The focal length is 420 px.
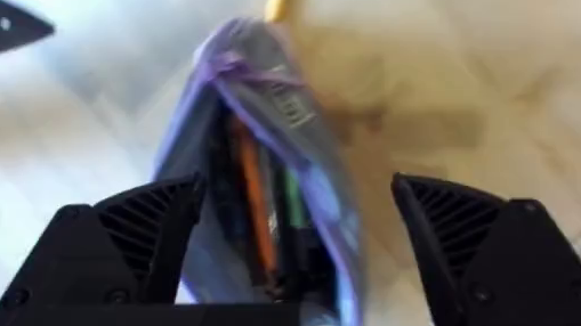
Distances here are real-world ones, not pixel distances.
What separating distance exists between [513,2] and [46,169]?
37.9 cm

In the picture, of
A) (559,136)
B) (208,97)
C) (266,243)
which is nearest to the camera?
(208,97)

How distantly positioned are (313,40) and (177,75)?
0.352ft

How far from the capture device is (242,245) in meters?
0.304

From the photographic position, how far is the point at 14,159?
0.335 m

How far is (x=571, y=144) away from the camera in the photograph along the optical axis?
0.318 meters

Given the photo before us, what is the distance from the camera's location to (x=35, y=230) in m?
0.342

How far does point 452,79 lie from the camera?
0.312 m

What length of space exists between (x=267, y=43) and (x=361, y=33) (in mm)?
81

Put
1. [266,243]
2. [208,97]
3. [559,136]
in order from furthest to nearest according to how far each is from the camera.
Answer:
1. [559,136]
2. [266,243]
3. [208,97]

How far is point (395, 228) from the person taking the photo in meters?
0.332

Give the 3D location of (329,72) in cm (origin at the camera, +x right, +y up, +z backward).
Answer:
(2.9, 6.9, -31.5)

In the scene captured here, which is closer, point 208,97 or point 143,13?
point 208,97

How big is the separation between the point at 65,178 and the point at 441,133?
0.977ft

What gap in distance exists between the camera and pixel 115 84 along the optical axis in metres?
0.324

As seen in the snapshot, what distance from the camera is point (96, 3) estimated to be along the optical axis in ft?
1.032

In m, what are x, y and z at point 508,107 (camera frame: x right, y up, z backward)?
(0.165, 0.042, -0.314)

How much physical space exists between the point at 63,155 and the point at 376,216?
253mm

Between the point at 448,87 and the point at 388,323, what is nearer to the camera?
the point at 448,87

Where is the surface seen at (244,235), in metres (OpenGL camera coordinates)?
(-0.033, -0.052, -0.300)

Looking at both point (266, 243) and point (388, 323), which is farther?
point (388, 323)

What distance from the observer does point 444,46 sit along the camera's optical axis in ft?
1.009

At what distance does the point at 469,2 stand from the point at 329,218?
19.3cm
